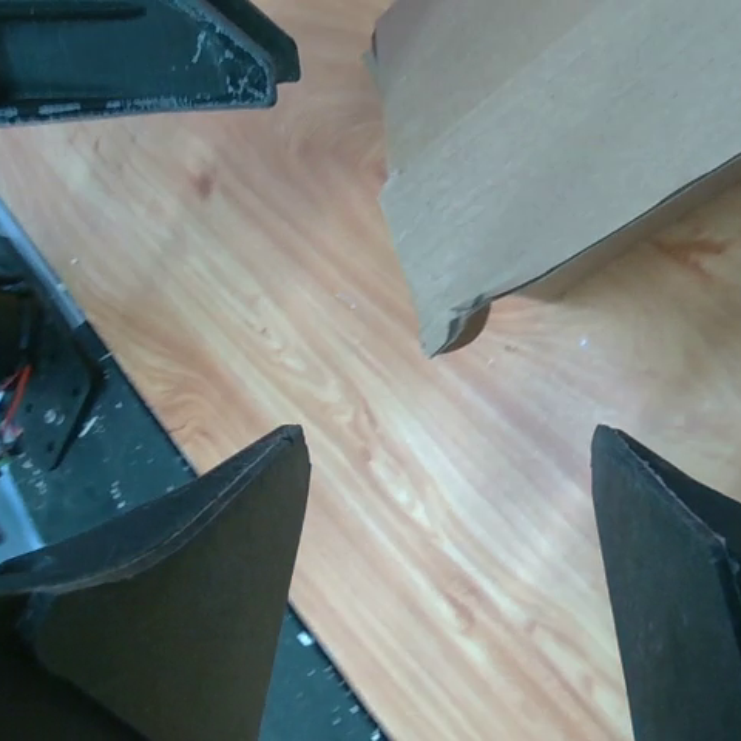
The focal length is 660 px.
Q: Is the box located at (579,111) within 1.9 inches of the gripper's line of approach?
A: no
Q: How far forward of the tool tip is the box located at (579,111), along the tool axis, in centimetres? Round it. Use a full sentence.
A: Projected onto the approach axis, the distance from the fingertips to the box located at (579,111) comes to 5 centimetres.
